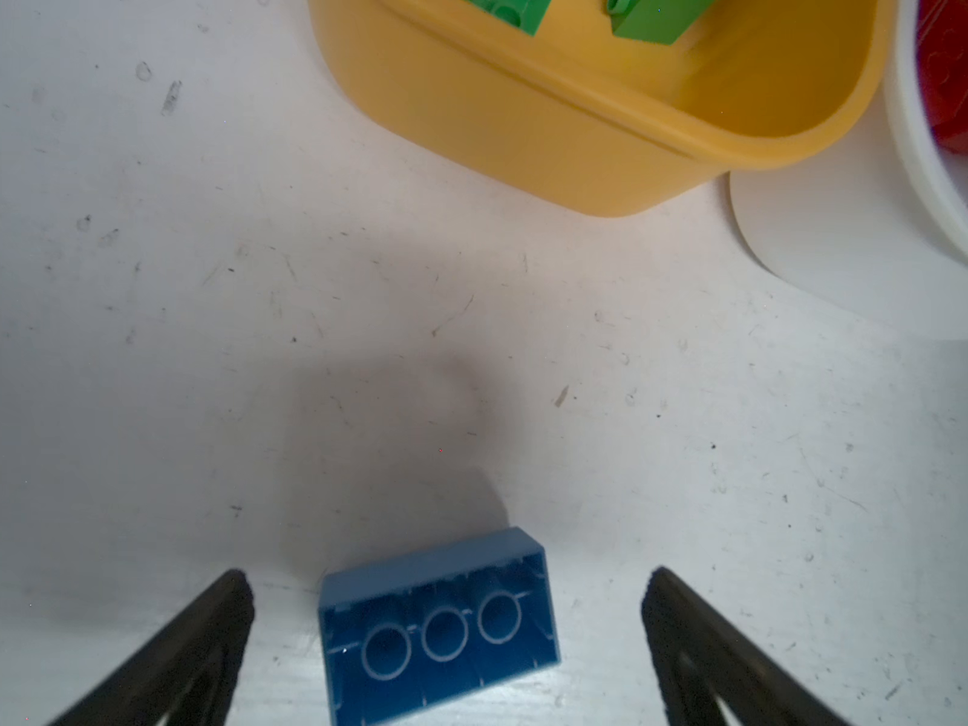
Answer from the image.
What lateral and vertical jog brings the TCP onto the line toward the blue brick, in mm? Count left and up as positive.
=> [1, -26]
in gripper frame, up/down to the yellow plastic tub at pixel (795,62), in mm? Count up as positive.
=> 106
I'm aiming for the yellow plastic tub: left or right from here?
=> right
